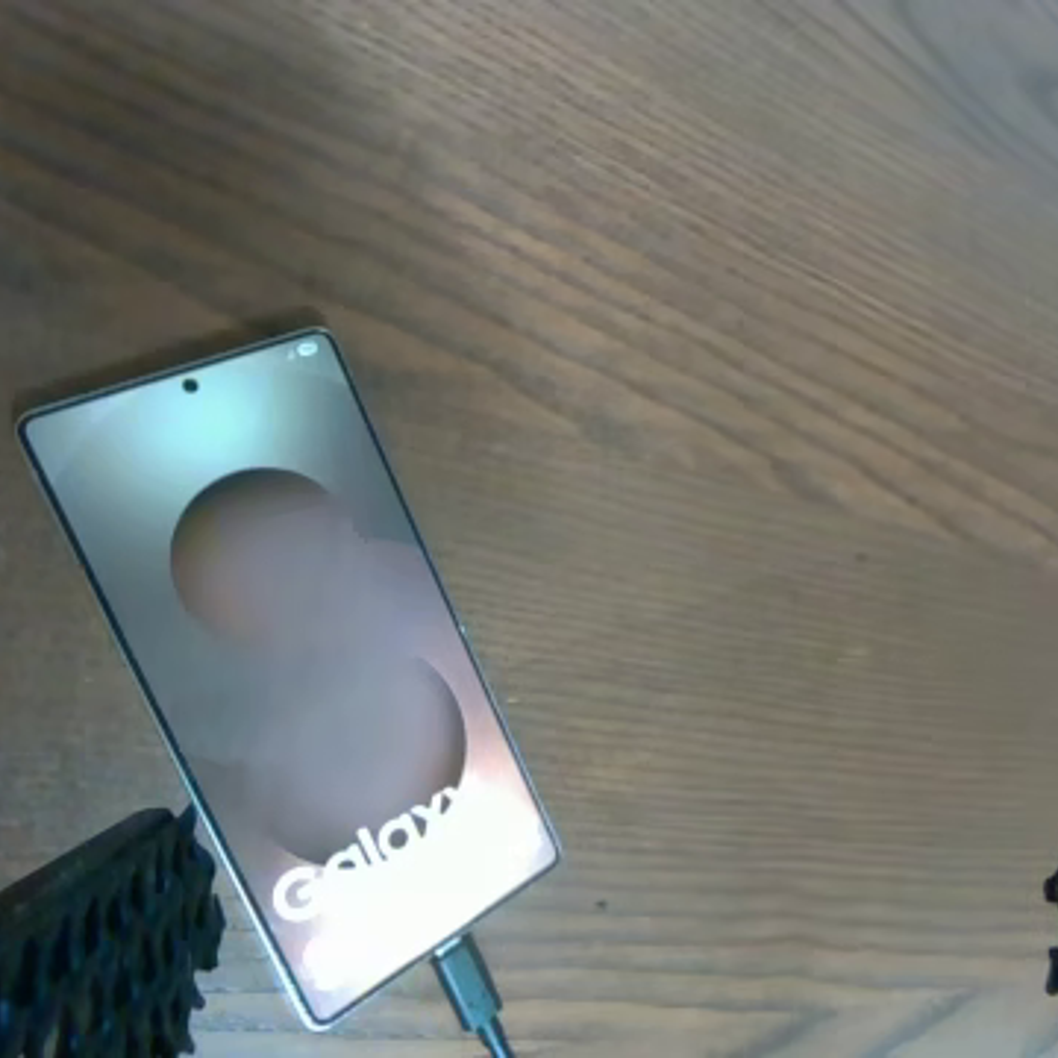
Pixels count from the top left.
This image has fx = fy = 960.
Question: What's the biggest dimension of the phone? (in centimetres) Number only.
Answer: 16.1

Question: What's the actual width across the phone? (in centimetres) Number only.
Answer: 7.5

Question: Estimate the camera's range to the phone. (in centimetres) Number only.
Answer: 23.4

